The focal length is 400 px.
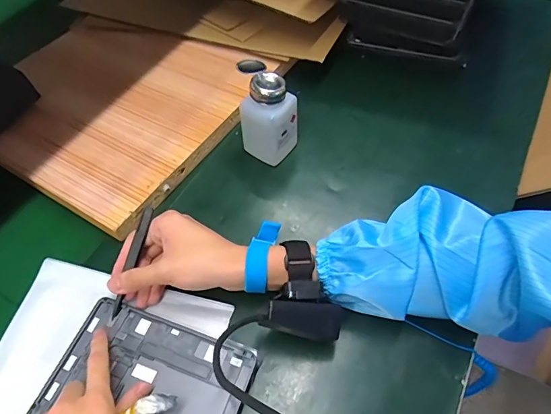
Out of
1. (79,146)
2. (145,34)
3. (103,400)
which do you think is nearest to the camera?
(103,400)

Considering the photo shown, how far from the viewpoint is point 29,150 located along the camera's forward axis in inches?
20.14

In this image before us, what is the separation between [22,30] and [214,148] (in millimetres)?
1000

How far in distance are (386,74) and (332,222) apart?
286 millimetres

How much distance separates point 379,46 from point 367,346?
1.419 feet

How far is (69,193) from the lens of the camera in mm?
460

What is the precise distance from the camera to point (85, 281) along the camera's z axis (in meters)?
0.404

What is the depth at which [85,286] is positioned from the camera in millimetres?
402

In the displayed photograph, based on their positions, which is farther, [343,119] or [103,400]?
[343,119]

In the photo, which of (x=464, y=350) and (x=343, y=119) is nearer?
(x=464, y=350)

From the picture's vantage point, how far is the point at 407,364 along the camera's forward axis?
0.372 meters

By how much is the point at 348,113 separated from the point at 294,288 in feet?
0.963

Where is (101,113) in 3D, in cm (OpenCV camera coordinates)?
(-23.5, -12.6, 54.3)

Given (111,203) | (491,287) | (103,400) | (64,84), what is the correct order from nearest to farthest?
(103,400), (491,287), (111,203), (64,84)

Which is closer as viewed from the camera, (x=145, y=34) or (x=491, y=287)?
(x=491, y=287)

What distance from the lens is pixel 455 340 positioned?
0.379 meters

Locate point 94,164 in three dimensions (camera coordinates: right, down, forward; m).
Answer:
(-0.220, -0.052, 0.488)

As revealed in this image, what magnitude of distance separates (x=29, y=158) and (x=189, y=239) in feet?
0.929

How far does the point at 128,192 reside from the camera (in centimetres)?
45.8

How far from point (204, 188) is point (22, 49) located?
1.028 metres

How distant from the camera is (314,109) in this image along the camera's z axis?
0.560 meters

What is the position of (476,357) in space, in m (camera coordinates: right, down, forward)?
(0.186, 0.140, 0.372)

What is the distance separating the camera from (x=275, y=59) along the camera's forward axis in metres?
0.584
